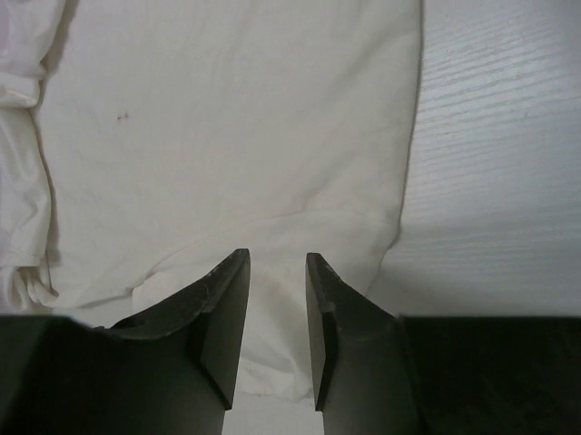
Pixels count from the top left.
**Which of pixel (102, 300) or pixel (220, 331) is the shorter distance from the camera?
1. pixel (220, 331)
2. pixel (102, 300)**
1

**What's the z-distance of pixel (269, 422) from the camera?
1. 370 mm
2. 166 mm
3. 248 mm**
3

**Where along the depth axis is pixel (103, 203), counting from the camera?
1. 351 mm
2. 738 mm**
1

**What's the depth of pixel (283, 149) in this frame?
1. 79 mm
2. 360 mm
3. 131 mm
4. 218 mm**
4

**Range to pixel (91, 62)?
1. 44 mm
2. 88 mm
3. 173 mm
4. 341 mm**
4

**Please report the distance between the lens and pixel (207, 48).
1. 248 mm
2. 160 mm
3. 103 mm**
1

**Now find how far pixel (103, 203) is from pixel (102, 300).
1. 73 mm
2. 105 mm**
2

